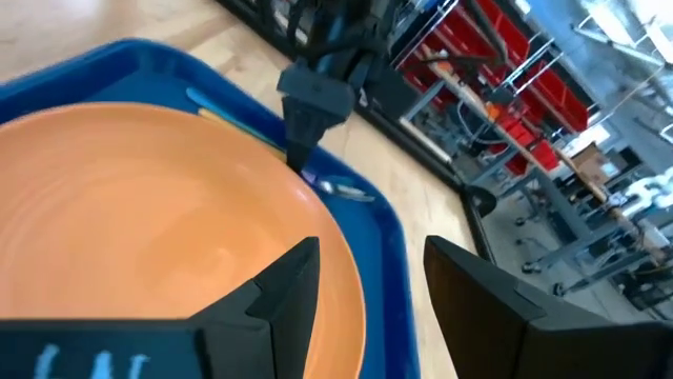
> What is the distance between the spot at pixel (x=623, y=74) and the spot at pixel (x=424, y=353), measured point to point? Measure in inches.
Around 200.1 in, point to point.
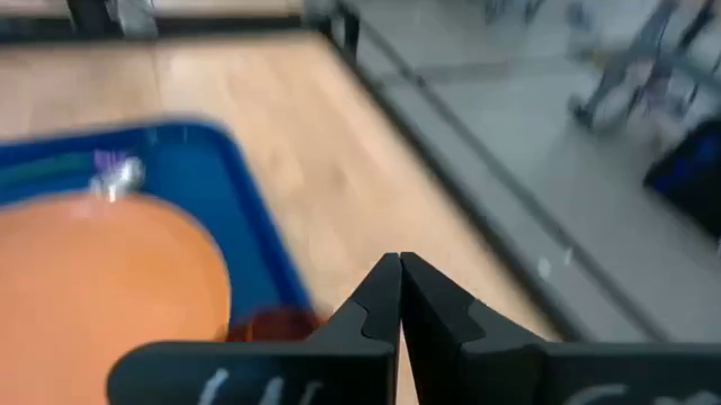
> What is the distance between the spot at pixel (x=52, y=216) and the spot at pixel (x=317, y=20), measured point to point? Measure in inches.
Around 21.8 in, point to point.
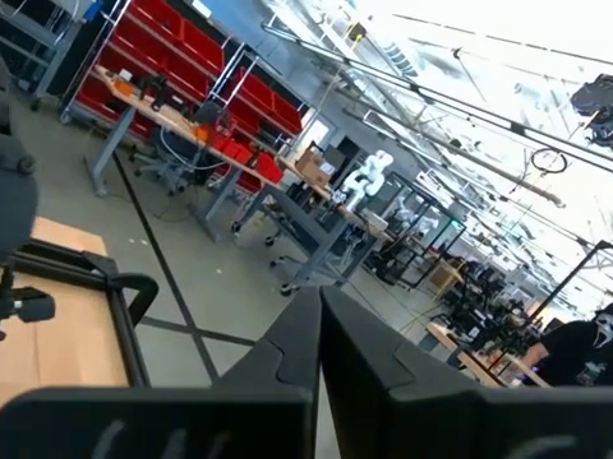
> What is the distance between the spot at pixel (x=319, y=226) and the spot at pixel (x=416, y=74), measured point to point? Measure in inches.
Around 99.1 in, point to point.
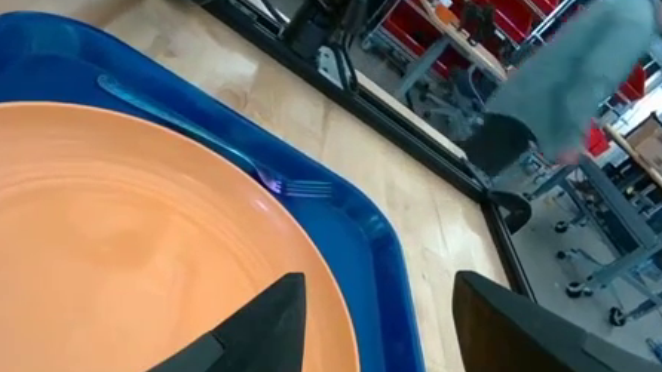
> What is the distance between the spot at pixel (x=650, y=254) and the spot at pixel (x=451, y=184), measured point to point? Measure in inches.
Around 118.8 in, point to point.
